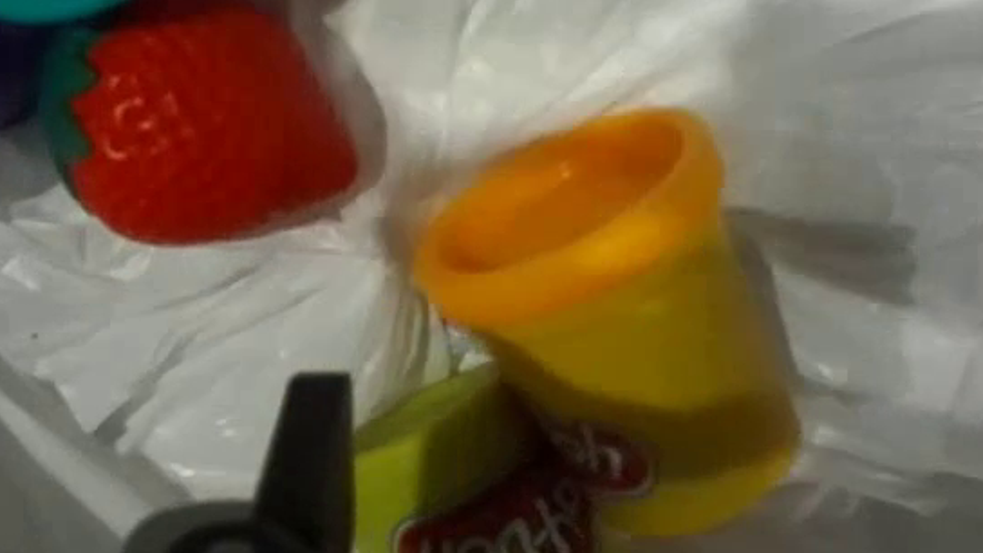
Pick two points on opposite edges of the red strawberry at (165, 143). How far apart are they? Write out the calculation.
True size ≈ 4.2 cm
Edges: (78, 197), (306, 58)
Apparent size = √((306 − 78)² + (197 − 58)²) = 267 px
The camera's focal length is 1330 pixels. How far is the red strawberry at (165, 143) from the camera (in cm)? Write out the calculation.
Depth = focal length × true size ÷ apparent size = 1330 × 4.2 ÷ 267 = 20.9 cm
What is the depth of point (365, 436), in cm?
21.4
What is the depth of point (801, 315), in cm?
23.0
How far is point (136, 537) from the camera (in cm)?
23.8
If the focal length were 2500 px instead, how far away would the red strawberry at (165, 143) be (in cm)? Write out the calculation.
Depth = focal length × true size ÷ apparent size = 2500 × 4.2 ÷ 267 = 39.3 cm
